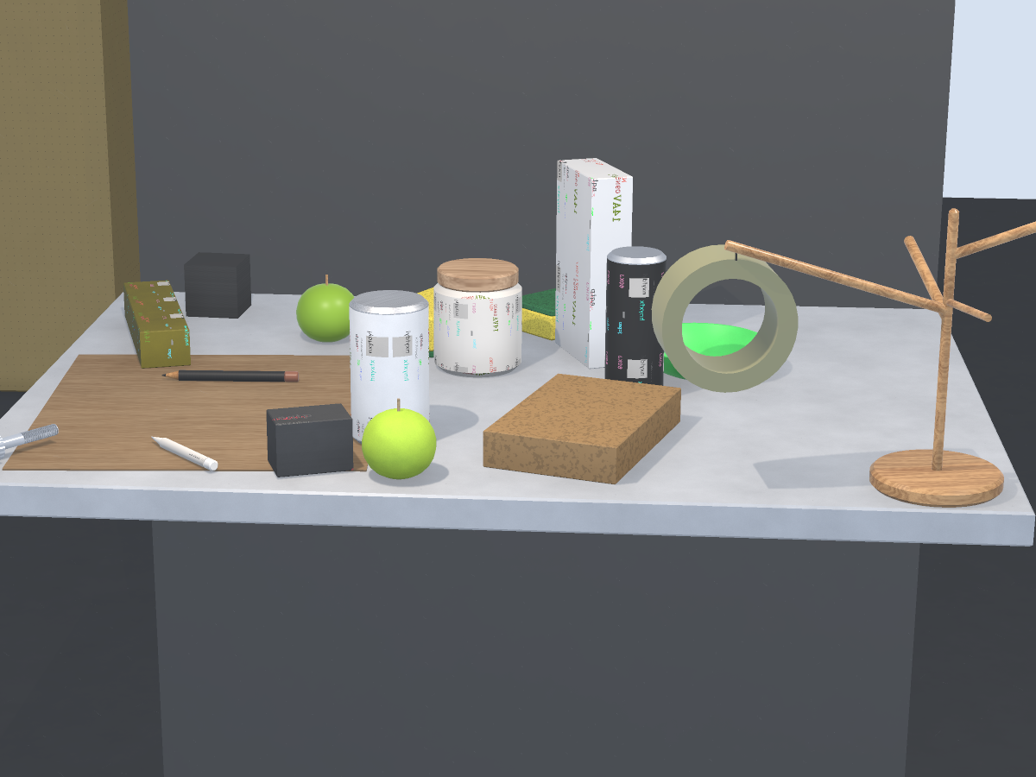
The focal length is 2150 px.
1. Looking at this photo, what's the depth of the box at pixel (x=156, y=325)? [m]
2.03
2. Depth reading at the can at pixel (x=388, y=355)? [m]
1.77
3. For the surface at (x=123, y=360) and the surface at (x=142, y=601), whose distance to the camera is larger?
surface at (x=142, y=601)
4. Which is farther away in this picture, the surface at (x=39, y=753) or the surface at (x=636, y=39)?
surface at (x=39, y=753)
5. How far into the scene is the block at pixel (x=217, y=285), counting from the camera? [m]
2.18
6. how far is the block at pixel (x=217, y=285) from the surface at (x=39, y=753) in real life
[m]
0.98
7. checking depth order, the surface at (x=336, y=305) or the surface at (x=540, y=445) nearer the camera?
surface at (x=540, y=445)
